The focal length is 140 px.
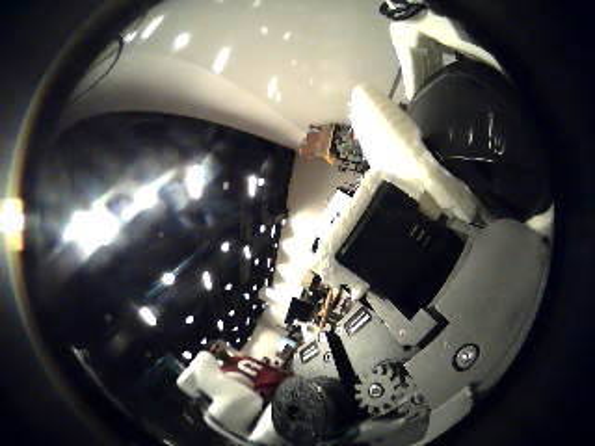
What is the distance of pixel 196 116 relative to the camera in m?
2.017

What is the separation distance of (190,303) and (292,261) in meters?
4.355

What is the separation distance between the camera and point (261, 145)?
419.3cm

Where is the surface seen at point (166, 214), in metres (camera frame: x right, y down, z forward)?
(-2.693, -0.111, 2.282)

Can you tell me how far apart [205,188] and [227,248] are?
1.874 meters

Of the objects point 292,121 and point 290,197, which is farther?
point 290,197

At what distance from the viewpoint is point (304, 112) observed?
1.526 meters

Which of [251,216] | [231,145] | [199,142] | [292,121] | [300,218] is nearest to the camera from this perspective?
[292,121]

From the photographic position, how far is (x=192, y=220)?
2.899 meters

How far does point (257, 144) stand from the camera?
13.241 ft

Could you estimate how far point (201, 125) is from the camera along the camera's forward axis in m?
2.388

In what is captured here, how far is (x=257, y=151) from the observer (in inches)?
163.05

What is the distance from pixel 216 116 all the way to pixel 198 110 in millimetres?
403

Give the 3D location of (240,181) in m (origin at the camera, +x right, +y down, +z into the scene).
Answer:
(-1.607, -1.154, 3.943)

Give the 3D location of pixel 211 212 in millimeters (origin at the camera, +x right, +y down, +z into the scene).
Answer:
(-2189, -187, 3340)

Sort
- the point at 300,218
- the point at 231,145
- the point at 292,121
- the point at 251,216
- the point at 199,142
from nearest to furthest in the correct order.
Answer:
the point at 292,121
the point at 199,142
the point at 231,145
the point at 251,216
the point at 300,218

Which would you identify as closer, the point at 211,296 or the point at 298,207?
the point at 211,296

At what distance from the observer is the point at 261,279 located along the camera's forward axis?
6307 mm

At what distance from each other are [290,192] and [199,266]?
4662 millimetres

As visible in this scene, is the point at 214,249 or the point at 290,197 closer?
the point at 214,249

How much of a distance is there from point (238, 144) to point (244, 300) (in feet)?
19.756

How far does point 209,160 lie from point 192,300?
3.929 meters

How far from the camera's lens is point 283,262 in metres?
6.489
